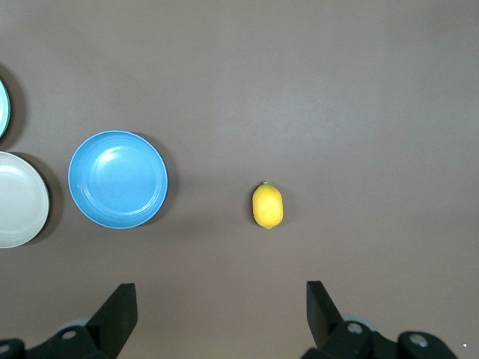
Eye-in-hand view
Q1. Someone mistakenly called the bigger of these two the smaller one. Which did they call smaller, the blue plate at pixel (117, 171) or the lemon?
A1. The blue plate

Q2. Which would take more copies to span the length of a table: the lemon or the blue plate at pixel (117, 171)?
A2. The lemon

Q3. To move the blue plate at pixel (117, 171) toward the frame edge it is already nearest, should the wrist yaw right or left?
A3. Right

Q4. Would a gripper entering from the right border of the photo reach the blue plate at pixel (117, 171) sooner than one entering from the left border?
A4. No

